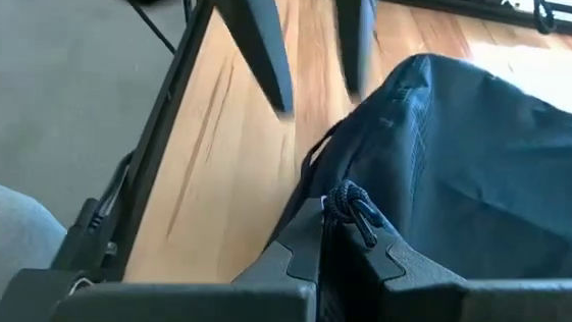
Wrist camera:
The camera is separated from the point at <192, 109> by 272 millimetres.
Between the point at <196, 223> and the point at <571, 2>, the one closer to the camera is the point at <196, 223>.
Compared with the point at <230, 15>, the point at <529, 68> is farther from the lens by 282 millimetres.
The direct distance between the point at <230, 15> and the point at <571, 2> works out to 606 millimetres.
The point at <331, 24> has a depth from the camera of 380 millimetres.
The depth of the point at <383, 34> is 387 millimetres.
